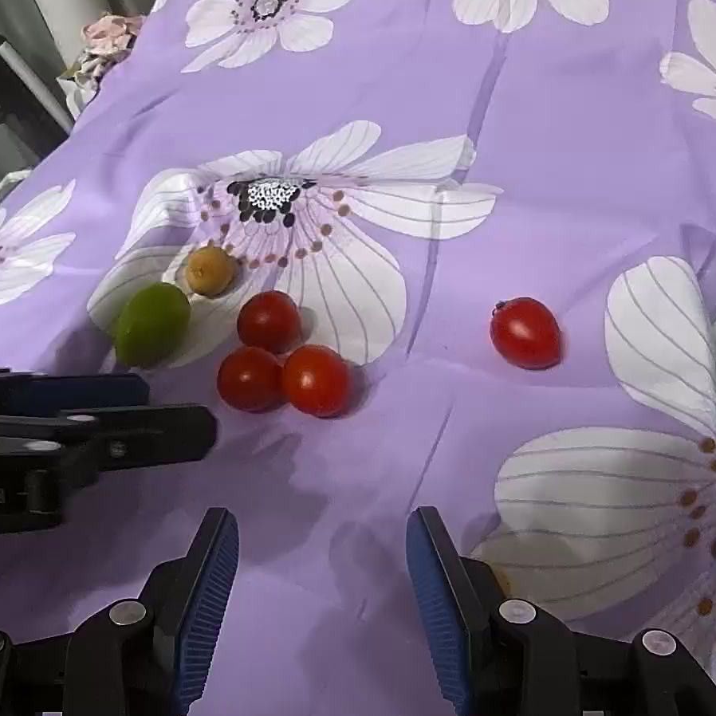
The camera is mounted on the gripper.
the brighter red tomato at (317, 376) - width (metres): 0.026
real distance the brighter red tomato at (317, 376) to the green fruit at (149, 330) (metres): 0.090
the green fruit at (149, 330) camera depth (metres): 0.221
